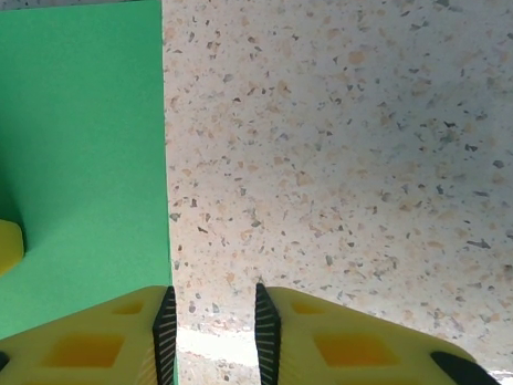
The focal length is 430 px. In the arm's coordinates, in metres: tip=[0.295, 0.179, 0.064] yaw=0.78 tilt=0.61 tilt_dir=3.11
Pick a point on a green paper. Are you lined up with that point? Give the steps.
Green paper: pixel (66, 81)
Where the gripper would land if lowered vertically: (288, 247)
Error right in the picture: about -0.092 m
Error up in the picture: about 0.060 m
Picture right, in the arm's axes = (cos(yaw), sin(yaw)) = (cos(0.78), sin(0.78)) = (0.711, 0.703)
Picture up, in the arm's axes = (-sin(yaw), cos(yaw)) = (-0.703, 0.711)
Move = error right * picture right + error up * picture up = -0.092 * (0.711, 0.703) + 0.060 * (-0.703, 0.711) = (-0.108, -0.022) m
Target = tip + move = (0.295, 0.179) + (-0.108, -0.022) = (0.187, 0.157) m
Distance to move = sqrt((-0.108)^2 + (-0.022)^2) = 0.110 m
Lined up (within 0.02 m)? 0.110 >= 0.02, so no
